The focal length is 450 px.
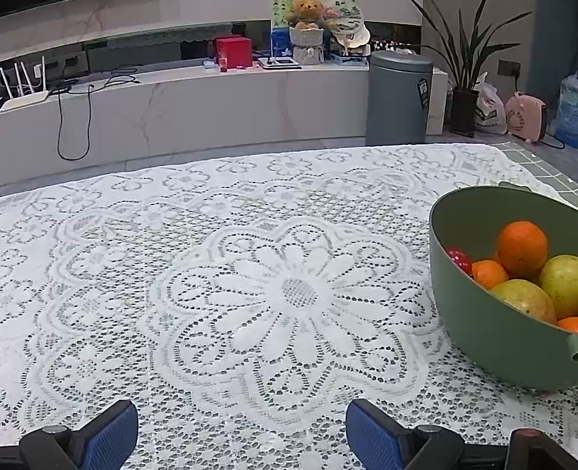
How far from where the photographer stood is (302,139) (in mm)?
1892

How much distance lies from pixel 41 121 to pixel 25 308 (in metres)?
1.474

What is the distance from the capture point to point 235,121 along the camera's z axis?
1.779 meters

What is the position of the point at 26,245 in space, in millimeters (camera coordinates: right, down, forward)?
(-293, 4, 448)

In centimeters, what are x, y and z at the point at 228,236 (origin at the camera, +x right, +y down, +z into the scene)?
(-6.2, 0.2, 45.8)

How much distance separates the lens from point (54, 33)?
159.7cm

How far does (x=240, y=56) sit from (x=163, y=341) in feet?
5.464

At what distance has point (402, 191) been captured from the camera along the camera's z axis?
557mm

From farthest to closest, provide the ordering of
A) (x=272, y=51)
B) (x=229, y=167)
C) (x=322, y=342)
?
1. (x=272, y=51)
2. (x=229, y=167)
3. (x=322, y=342)

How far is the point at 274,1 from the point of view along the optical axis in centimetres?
180.7

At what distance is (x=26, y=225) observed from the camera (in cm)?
48.6

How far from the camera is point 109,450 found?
106 mm

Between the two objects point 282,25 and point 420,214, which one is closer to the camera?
point 420,214

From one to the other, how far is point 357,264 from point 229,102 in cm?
145.5

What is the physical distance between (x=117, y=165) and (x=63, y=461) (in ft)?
5.815

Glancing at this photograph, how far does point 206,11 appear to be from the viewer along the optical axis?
5.762 feet

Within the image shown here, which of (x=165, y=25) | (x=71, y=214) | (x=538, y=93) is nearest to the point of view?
(x=71, y=214)

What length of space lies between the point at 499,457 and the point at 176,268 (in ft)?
1.171

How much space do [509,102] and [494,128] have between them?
7.47 inches

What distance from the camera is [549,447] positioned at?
81 mm

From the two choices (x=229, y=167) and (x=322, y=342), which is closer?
(x=322, y=342)

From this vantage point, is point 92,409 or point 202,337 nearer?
point 92,409

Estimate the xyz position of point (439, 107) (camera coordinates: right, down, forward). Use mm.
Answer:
(700, -601, 1967)
